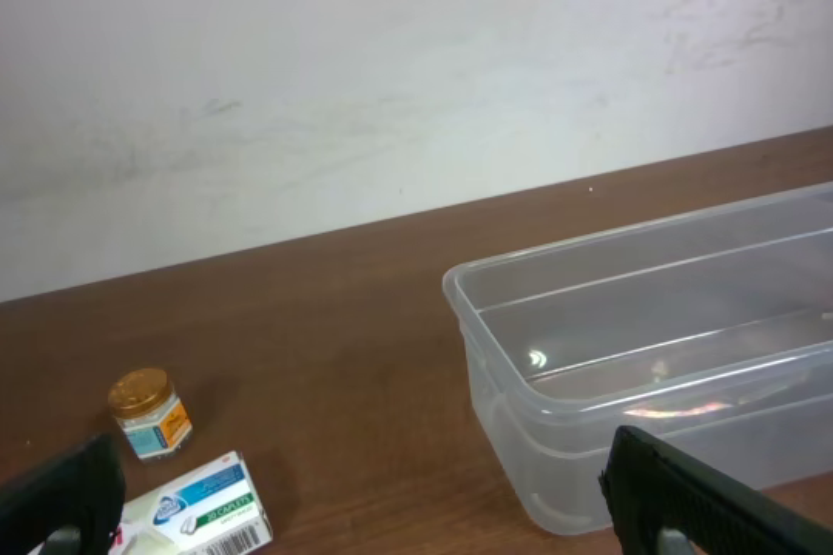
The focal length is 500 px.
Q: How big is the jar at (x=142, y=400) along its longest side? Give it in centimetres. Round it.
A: 6
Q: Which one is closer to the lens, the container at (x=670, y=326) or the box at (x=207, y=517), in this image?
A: box
